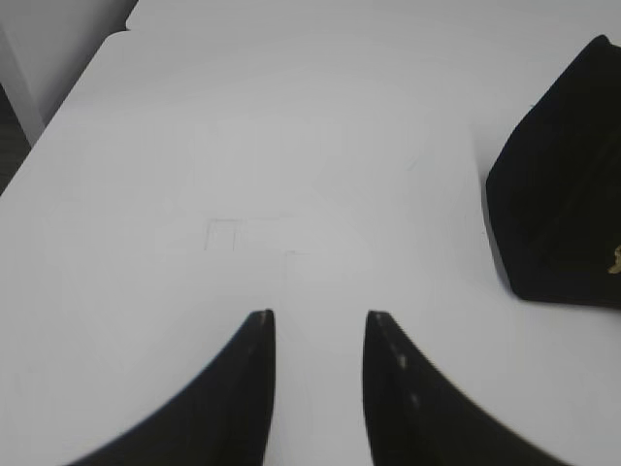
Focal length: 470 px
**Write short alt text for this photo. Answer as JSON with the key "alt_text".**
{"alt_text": "Two dark gripper fingers over a mostly empty white surface, with a black object partly in view at the right edge"}

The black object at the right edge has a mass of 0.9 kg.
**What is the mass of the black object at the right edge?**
0.9 kg

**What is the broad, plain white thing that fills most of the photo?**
A flat white surface, like a tabletop

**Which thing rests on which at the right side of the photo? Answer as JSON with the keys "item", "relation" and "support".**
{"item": "black object", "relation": "on", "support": "white surface"}

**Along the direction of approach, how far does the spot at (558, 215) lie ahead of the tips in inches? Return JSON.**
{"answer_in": 9.3}

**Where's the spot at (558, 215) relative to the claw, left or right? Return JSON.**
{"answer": "right"}

